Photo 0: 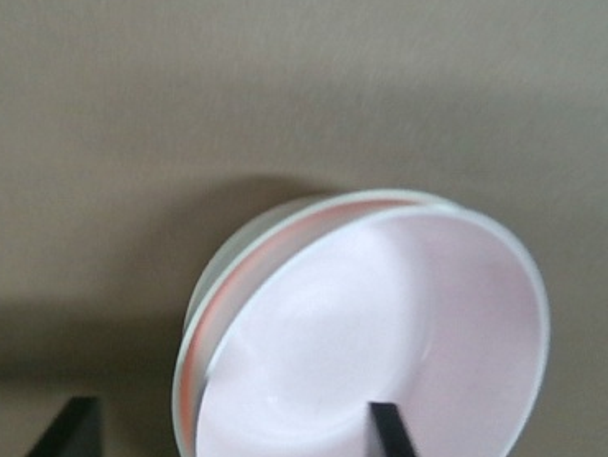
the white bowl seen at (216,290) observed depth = 17 centimeters
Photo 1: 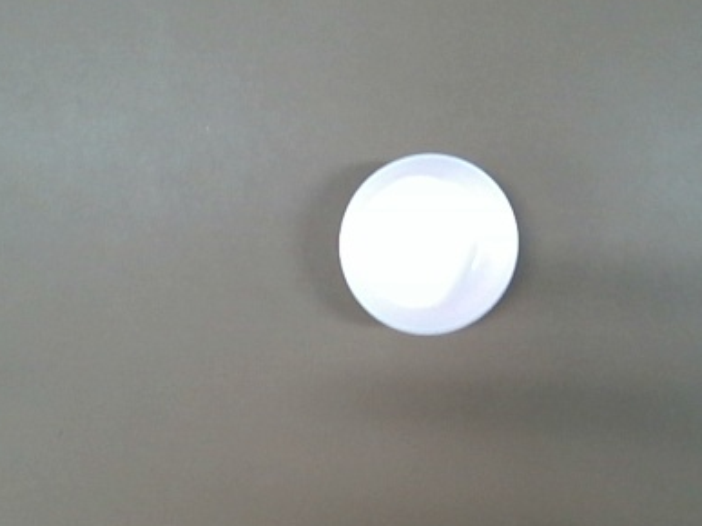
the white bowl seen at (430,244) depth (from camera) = 51 centimeters
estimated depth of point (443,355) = 52 centimeters
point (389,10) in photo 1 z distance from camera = 50 centimeters
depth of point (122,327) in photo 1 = 52 centimeters
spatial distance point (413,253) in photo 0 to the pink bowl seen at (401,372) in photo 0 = 4 centimeters
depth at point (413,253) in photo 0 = 21 centimeters
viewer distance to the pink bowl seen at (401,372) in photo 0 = 23 centimeters
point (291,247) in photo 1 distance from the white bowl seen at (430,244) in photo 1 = 10 centimeters
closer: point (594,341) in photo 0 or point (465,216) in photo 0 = Point (465,216) in photo 0
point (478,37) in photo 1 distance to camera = 51 centimeters
